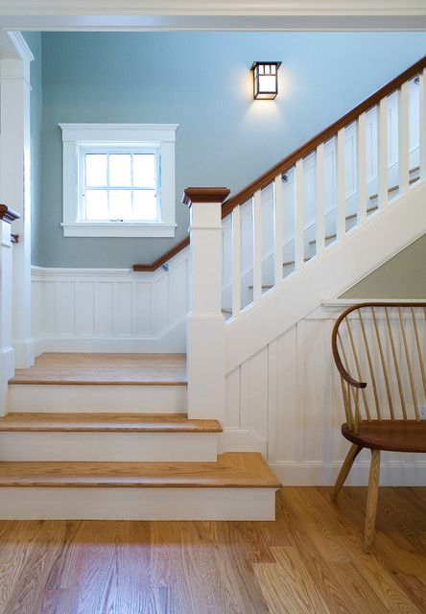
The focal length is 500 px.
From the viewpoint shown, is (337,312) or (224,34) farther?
(224,34)

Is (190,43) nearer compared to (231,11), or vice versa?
(231,11)

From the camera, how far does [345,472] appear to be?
7.66 ft

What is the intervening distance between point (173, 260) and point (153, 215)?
0.43 m

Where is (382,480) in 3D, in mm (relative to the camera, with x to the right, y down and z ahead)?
(889, 910, 2641)

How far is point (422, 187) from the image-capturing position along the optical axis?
2596mm

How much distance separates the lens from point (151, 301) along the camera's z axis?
12.6 ft

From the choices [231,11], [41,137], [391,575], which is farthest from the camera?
[41,137]

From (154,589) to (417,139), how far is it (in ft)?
11.1

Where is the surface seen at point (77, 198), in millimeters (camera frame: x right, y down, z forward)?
(-1039, -833, 3848)

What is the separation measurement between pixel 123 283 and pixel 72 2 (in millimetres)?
1925

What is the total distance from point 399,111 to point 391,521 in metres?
1.99

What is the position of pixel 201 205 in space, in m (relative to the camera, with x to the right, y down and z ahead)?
(-0.06, -0.49, 2.41)

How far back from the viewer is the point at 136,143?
3855mm

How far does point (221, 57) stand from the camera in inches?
152

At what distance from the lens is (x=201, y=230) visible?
2.42 meters

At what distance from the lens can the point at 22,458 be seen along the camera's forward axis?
7.78 ft

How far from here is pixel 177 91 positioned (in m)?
3.86

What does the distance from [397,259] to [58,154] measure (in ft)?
8.62

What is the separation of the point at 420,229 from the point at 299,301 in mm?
731

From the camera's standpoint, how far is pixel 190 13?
7.98 ft

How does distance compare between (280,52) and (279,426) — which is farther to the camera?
(280,52)

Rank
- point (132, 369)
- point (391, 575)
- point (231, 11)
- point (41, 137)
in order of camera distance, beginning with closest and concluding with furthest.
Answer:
point (391, 575), point (231, 11), point (132, 369), point (41, 137)
